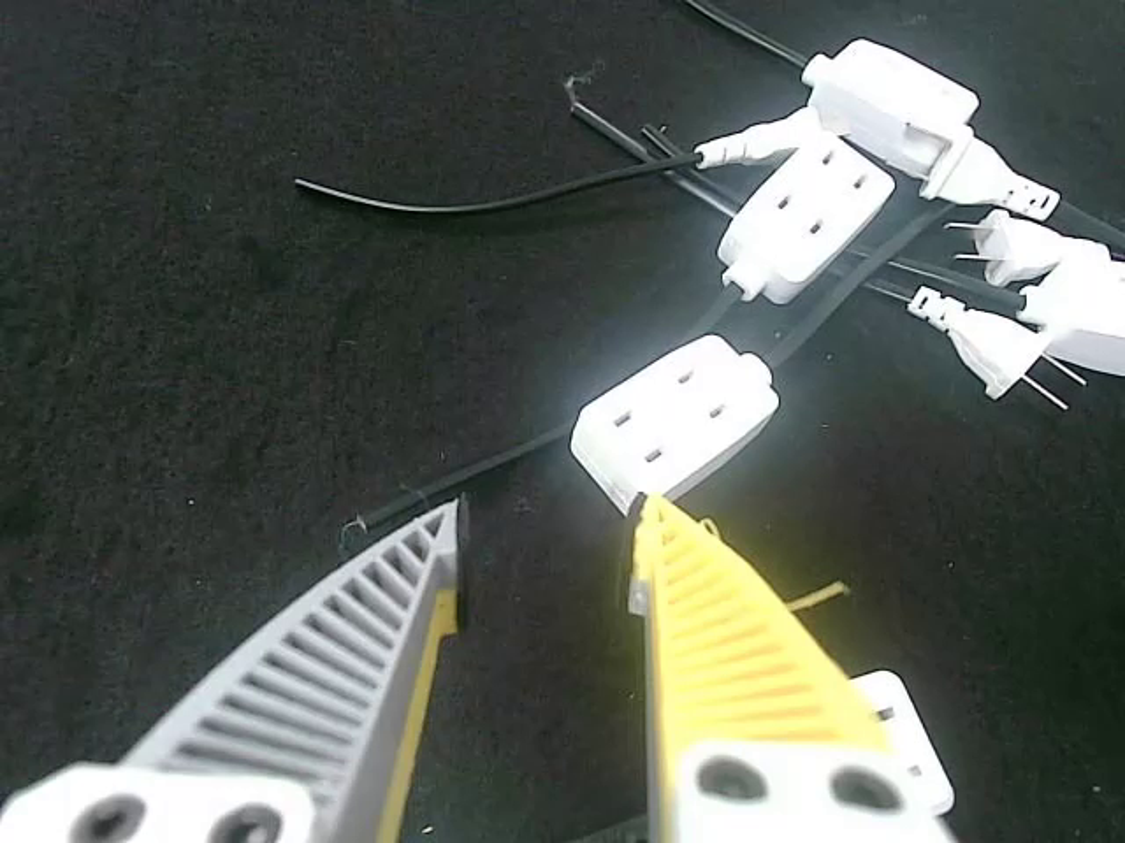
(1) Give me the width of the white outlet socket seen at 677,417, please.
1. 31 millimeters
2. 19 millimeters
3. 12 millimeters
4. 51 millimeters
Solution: 1. 31 millimeters
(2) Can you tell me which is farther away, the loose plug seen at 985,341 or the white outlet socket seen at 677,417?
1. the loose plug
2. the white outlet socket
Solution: 1. the loose plug
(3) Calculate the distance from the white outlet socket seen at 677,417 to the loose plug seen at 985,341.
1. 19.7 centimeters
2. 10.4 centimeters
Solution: 2. 10.4 centimeters
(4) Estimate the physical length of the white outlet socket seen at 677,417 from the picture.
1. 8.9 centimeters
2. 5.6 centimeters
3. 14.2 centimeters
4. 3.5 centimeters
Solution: 2. 5.6 centimeters
